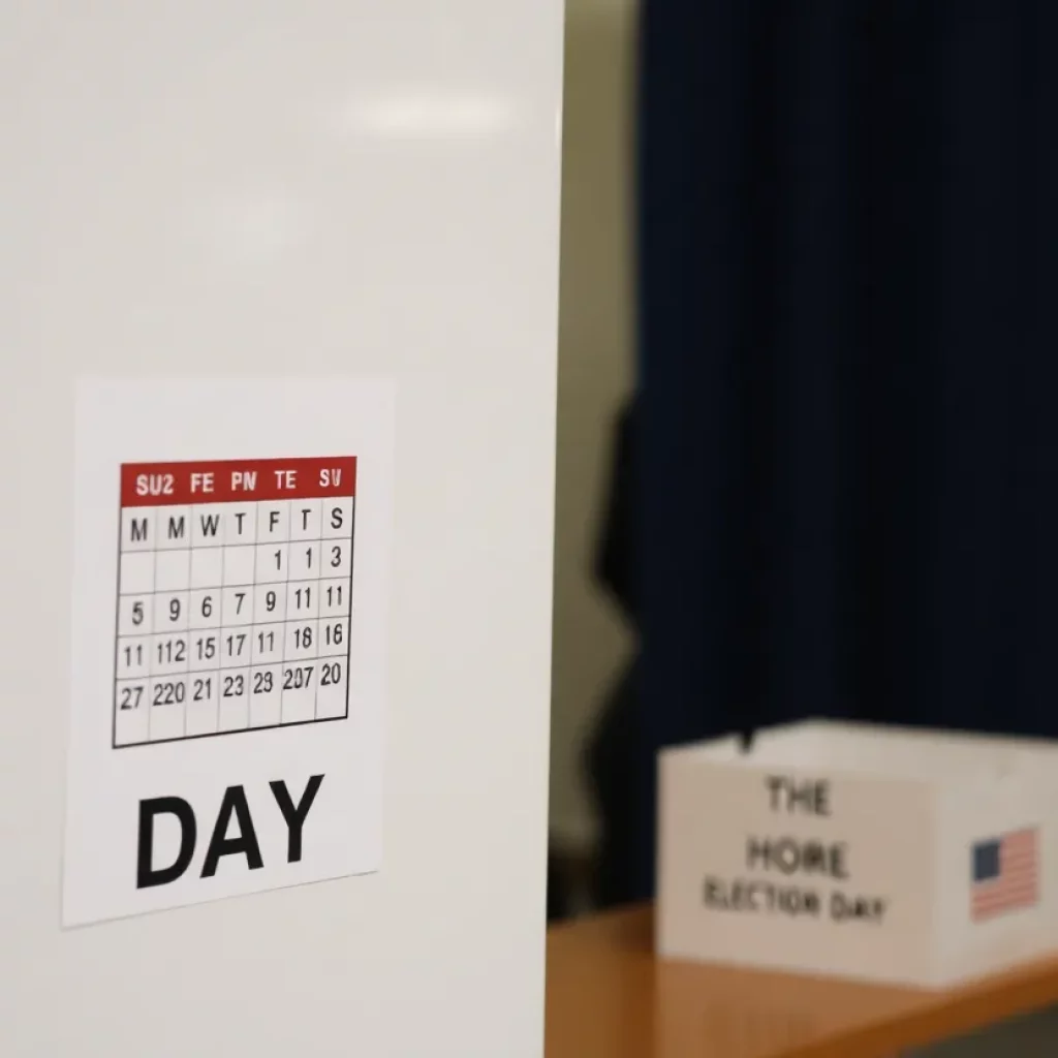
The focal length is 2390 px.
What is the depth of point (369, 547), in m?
1.225
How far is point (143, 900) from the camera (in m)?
1.153
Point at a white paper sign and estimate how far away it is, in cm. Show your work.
Location: (227, 642)
Opposite edges: (198, 899), (253, 383)
Span in the image = sqrt((253 - 198)^2 + (899 - 383)^2) = 519 px
Actual span ≈ 25.4 cm
Distance from the camera = focal length * actual span / span in the image = 2390 * 25.4 / 519 = 117.0 cm
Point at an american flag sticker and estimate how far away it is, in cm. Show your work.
Location: (1004, 874)
Opposite edges: (978, 922), (1029, 828)
Span in the image = sqrt((1029 - 978)^2 + (922 - 828)^2) = 107 px
Actual span ≈ 11.1 cm
Distance from the camera = focal length * actual span / span in the image = 2390 * 11.1 / 107 = 247.9 cm
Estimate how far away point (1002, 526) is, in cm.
316.6
